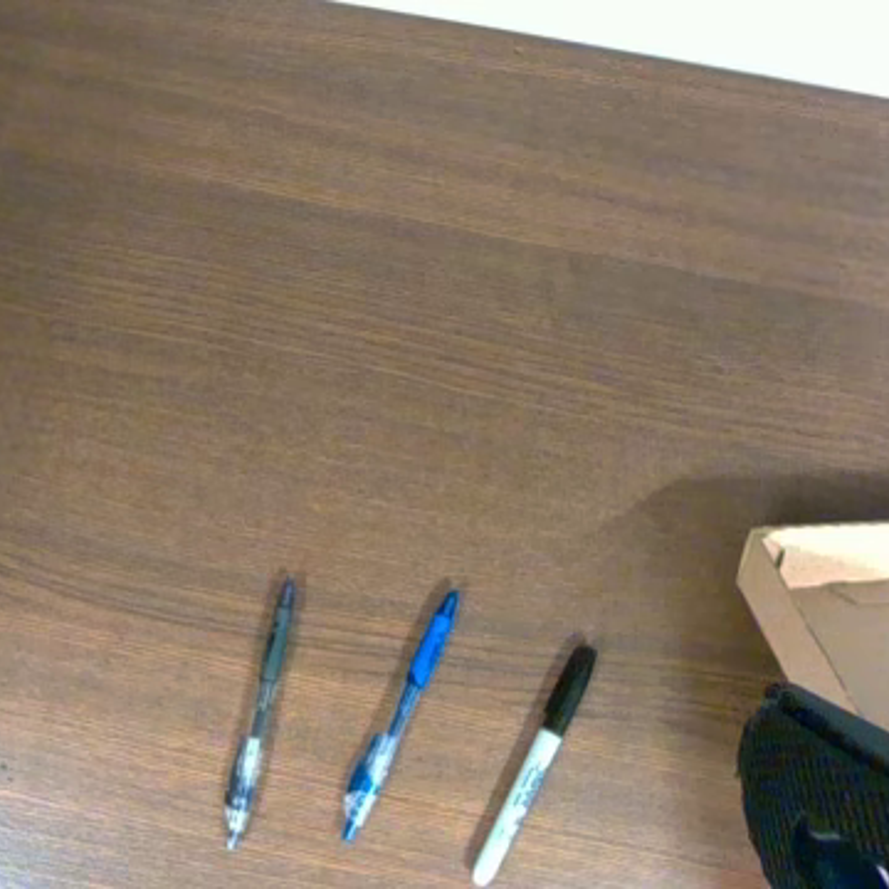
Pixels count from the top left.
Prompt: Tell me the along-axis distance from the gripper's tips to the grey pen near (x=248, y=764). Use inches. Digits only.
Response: 9.5

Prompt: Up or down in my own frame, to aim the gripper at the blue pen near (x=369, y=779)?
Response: down

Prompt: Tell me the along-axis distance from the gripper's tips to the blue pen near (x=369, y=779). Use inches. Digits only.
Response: 9.3

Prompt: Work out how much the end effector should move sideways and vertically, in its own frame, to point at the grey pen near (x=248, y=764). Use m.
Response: left: 0.065, down: 0.273

